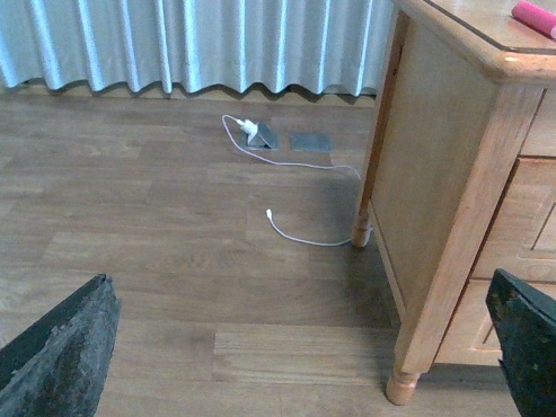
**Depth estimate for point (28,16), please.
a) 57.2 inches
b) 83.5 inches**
a

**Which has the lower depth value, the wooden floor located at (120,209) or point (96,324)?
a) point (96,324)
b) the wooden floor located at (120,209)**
a

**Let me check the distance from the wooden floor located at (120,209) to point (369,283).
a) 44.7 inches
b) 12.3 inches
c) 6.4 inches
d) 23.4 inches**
d

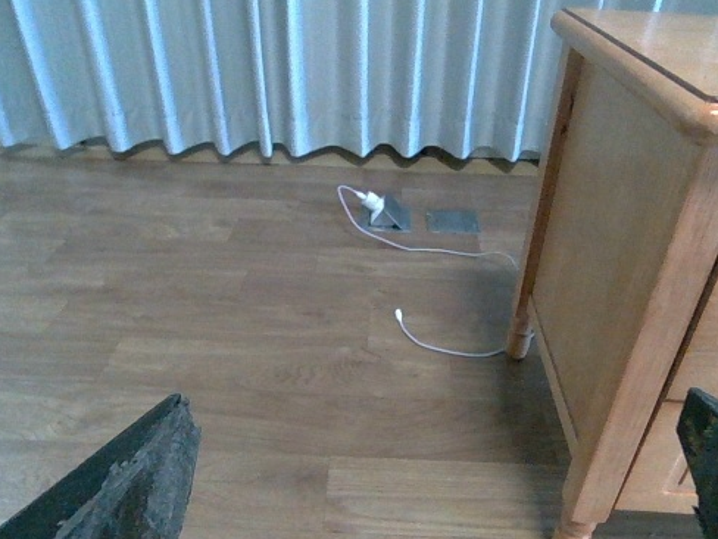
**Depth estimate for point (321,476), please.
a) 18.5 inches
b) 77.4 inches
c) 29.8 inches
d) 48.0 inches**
c

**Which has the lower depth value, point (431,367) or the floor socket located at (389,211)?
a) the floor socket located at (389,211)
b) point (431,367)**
b

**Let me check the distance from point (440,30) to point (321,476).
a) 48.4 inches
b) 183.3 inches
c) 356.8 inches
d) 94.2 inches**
a

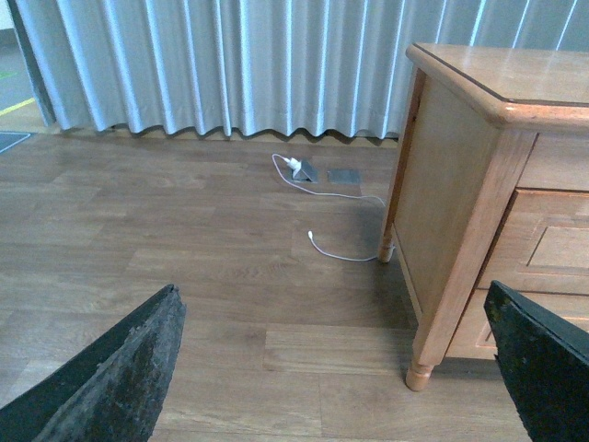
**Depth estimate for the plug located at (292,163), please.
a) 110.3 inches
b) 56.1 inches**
b

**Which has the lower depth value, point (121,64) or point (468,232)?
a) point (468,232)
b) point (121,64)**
a

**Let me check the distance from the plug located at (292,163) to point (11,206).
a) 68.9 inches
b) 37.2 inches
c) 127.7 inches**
b

